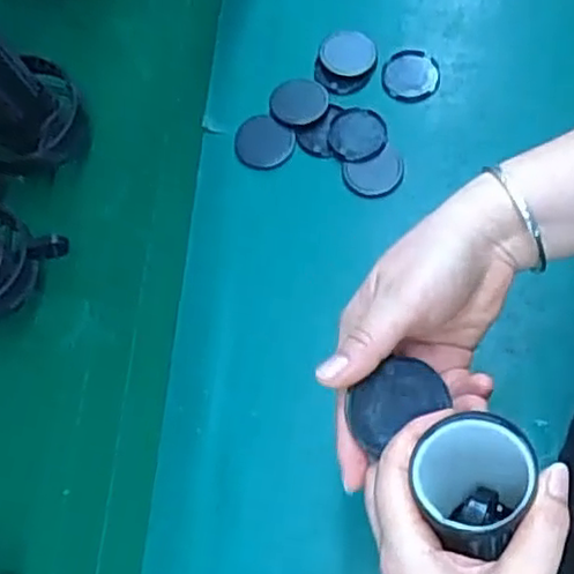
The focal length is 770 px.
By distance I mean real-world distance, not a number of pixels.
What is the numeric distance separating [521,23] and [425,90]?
11.7 centimetres

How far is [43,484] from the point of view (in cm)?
59.6

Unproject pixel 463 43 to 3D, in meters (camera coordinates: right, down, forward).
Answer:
(0.157, -0.215, 0.680)

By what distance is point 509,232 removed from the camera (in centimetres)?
36.8

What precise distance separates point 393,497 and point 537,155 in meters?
0.181

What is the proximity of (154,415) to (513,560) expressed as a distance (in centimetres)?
37.7

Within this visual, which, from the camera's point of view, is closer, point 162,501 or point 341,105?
point 162,501

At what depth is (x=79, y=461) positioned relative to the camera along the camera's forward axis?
60.3 cm

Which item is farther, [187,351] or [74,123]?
[74,123]

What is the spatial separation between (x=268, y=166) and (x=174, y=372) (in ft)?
0.624

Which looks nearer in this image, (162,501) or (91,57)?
(162,501)

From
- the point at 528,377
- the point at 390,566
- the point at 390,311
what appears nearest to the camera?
the point at 390,566

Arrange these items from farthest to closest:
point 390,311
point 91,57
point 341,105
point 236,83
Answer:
point 91,57, point 236,83, point 341,105, point 390,311

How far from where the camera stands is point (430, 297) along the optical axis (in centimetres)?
34.5

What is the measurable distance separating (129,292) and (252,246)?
109 mm

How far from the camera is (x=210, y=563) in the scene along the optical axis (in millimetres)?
543

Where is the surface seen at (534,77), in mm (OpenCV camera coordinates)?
(219, -185, 672)

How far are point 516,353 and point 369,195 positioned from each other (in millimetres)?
180

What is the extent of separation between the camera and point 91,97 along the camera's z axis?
838mm

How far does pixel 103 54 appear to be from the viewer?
83.5cm

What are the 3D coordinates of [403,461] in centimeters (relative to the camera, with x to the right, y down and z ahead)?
(5.0, 7.6, 32.5)

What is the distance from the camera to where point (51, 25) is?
32.52 inches

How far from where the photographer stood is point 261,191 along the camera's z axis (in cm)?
65.8
